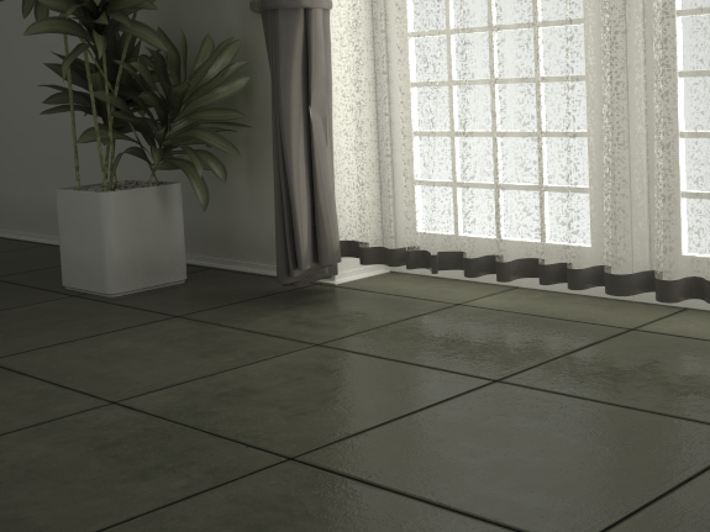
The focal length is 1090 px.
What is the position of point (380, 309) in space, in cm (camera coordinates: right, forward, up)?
(8, 328, -13)

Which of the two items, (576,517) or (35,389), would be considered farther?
(35,389)

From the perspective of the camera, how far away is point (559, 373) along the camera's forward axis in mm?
2510

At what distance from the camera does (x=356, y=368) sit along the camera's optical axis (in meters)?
2.64

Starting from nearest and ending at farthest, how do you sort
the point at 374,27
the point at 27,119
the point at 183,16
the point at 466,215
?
1. the point at 466,215
2. the point at 374,27
3. the point at 183,16
4. the point at 27,119

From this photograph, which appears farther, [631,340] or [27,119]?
[27,119]

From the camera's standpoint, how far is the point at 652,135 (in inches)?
110

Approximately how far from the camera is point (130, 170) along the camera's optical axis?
14.8 feet

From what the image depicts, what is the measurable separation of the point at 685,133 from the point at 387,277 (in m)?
1.37

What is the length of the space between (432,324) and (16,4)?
9.72ft

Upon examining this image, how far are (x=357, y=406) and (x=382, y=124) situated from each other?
128 cm

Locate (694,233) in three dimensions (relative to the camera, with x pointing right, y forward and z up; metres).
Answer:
(0.85, 2.72, 0.08)

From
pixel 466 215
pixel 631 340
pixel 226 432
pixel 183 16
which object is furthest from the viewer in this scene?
pixel 183 16

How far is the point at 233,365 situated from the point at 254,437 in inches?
21.9

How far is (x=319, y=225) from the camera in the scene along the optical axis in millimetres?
3363

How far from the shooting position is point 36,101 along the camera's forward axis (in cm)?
497

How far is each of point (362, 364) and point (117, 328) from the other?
88 cm

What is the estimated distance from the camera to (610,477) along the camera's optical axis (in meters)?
1.88

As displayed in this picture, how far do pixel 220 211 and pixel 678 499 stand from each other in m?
2.63

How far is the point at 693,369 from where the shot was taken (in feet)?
8.15

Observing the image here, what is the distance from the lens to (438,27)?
316 centimetres

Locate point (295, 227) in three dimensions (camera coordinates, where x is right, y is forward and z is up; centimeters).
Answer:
(-18, 330, 12)

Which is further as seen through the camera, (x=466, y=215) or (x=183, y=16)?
(x=183, y=16)
